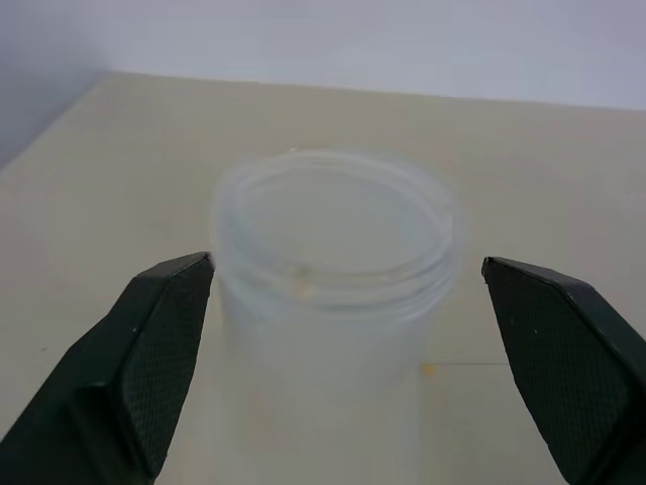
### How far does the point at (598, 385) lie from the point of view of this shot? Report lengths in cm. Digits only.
6.2

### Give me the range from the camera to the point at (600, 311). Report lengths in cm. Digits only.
6.7

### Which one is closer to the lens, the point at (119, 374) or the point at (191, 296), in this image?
point at (119, 374)

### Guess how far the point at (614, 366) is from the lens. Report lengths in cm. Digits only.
5.9

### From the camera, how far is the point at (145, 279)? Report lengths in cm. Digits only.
7.3

